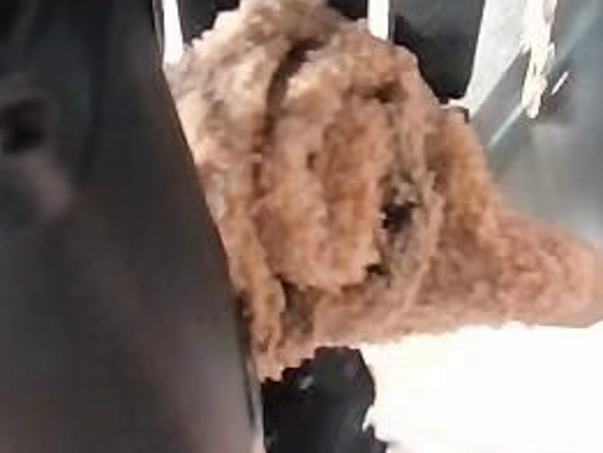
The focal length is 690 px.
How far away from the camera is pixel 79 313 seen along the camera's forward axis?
0.210 ft

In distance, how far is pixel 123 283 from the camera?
6.5 centimetres

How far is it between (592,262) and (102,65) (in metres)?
0.094

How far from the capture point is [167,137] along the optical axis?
2.60 inches

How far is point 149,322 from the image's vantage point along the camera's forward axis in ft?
0.227

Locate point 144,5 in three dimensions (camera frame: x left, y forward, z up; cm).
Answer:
(1.6, 6.6, 2.2)

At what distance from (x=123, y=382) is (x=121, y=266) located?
0.015 metres

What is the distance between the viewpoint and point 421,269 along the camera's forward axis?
9.6 centimetres

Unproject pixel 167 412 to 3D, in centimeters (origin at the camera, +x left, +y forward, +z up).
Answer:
(1.5, 7.7, -2.0)

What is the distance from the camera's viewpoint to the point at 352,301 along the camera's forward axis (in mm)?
94

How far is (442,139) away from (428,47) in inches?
0.96

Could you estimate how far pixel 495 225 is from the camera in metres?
0.107

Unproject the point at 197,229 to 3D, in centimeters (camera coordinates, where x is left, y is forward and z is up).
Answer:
(1.1, 7.2, 0.0)

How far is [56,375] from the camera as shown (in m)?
0.068

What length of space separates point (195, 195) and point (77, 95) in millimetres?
21

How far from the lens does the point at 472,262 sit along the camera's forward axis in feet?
0.344
